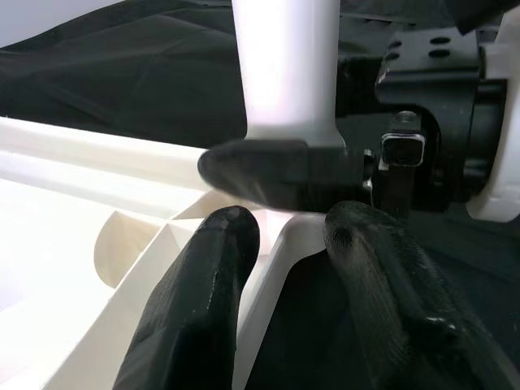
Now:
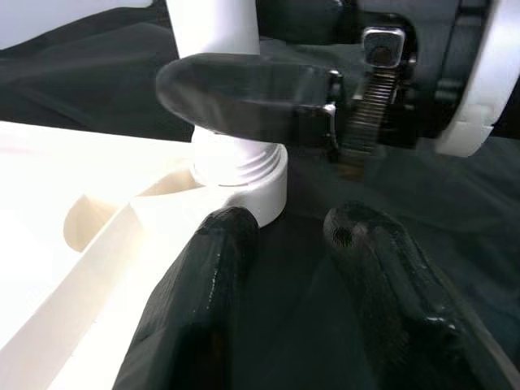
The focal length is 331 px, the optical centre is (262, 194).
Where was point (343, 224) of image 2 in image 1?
on the gripper
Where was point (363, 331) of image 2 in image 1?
on the gripper
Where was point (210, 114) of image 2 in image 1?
moved
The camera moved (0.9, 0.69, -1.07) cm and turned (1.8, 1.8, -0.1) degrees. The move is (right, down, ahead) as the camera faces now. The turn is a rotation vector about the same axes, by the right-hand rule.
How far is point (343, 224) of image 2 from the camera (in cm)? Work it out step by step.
Match in image 1: it moves with the camera, so can't triangulate
Estimated depth: about 8.5 cm
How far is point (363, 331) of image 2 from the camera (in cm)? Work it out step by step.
Match in image 1: it moves with the camera, so can't triangulate
Estimated depth: about 7.4 cm
